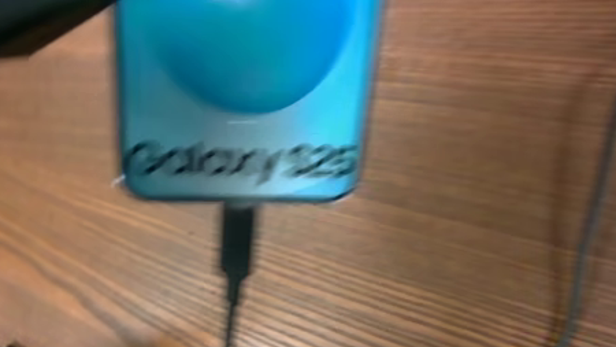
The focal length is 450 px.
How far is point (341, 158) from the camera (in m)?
0.13
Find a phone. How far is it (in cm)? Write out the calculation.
Location: (245, 54)
Edges: (118, 91), (370, 91)
Size in pixels = 370 - 118 = 252 px
Real size ~ 6.8 cm
Depth = focal length * real size / size in pixels = 450 * 6.8 / 252 = 12.1 cm
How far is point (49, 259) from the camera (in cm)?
49.7
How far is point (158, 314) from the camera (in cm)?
40.9
